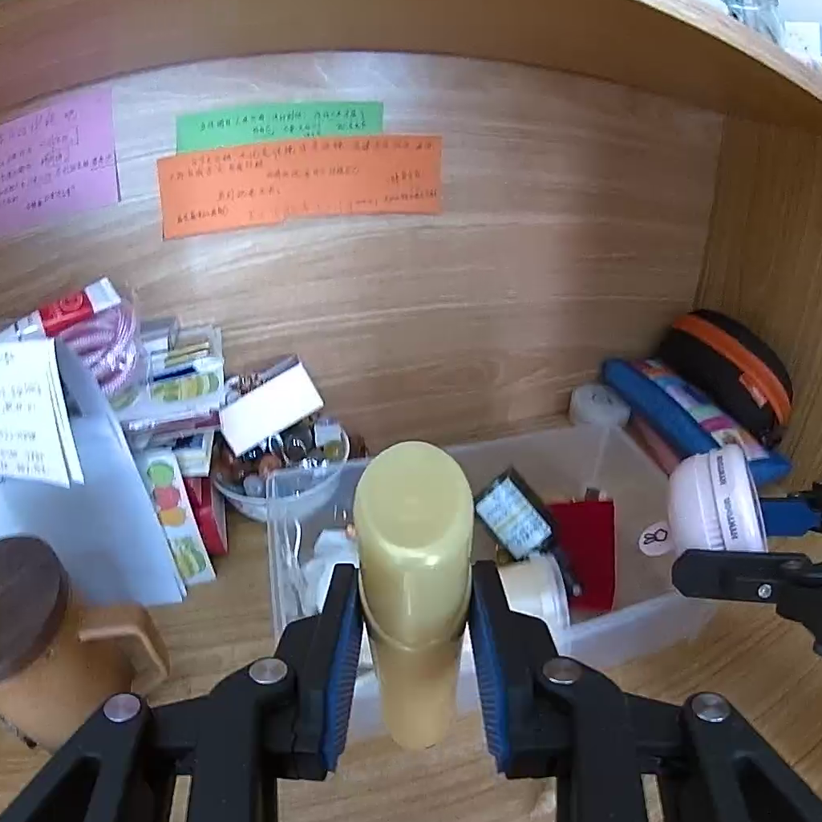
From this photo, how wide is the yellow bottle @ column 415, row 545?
24 mm
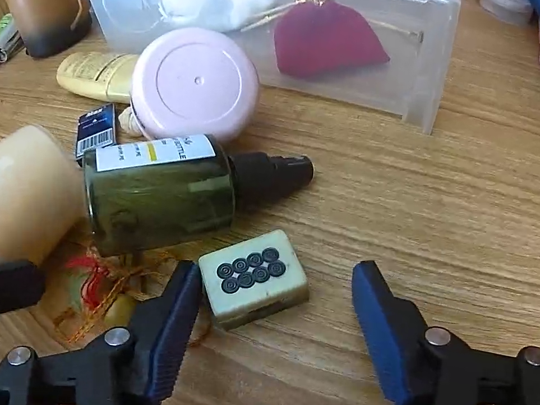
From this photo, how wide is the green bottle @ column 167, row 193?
35 mm
